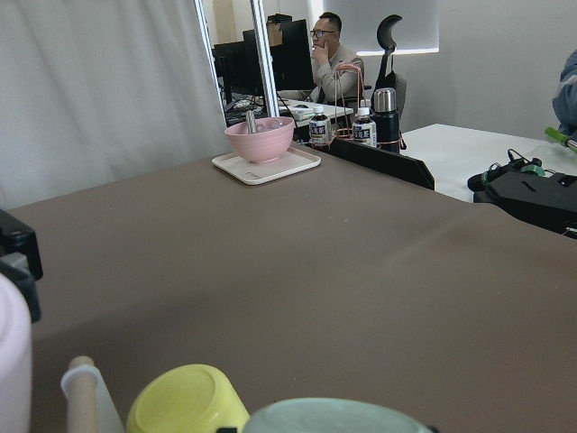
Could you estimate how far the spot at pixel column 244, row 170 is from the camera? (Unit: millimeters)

1123 millimeters

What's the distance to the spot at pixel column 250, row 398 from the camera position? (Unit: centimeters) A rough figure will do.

42 centimeters

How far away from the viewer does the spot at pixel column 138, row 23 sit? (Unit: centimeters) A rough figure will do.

165 centimeters

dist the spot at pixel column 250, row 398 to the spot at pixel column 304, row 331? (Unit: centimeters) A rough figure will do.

11 centimeters

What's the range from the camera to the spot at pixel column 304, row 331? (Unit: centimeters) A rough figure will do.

50 centimeters

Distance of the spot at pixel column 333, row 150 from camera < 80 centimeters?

No

